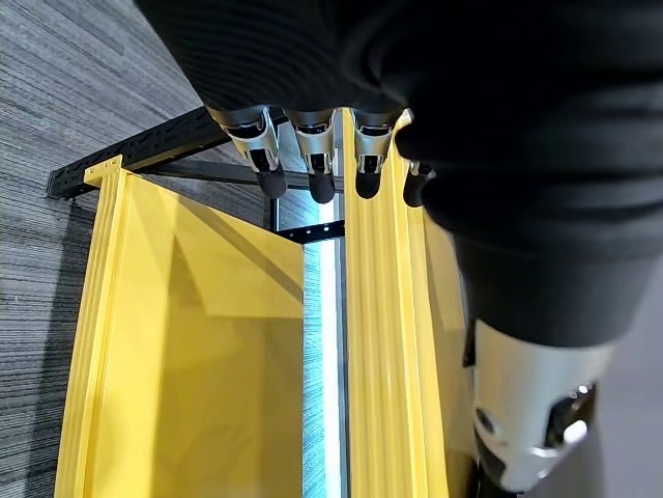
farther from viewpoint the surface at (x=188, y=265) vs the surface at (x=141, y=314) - The surface at (x=188, y=265)
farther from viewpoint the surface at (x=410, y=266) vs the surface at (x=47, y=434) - The surface at (x=47, y=434)
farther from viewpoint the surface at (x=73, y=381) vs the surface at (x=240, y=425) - The surface at (x=240, y=425)
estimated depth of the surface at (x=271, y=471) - 60.1 cm
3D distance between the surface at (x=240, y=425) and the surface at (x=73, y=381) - 26.4 cm
